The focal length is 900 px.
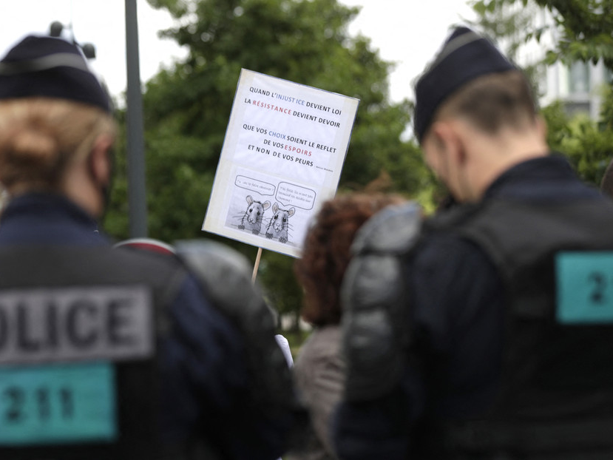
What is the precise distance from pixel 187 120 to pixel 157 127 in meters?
0.73

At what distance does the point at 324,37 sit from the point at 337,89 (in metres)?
1.79

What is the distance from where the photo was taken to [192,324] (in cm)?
172

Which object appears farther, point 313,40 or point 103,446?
point 313,40

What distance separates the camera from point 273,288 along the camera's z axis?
2767cm

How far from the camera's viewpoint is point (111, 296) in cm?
166

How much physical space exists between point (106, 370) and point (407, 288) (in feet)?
1.99

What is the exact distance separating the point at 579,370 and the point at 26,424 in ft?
3.46

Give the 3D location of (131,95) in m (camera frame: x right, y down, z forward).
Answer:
(-1.69, -1.31, 8.71)

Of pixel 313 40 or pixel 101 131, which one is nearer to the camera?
pixel 101 131

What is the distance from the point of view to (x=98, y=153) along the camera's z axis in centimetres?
179

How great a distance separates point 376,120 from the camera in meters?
25.3

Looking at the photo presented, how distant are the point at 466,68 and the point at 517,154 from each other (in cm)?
23

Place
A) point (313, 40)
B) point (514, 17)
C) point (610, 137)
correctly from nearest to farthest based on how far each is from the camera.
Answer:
point (610, 137) < point (313, 40) < point (514, 17)

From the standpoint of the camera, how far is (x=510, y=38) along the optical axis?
2905cm

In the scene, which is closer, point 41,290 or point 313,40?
point 41,290

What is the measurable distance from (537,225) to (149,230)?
18.0 meters

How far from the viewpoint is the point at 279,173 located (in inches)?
166

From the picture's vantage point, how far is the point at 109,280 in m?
1.68

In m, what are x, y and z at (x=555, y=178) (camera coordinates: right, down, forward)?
(0.53, -0.11, 1.94)

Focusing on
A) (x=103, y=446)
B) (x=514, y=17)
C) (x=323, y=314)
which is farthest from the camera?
(x=514, y=17)

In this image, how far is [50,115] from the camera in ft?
5.79

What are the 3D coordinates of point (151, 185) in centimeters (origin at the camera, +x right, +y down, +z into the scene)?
(-351, -102, 2041)
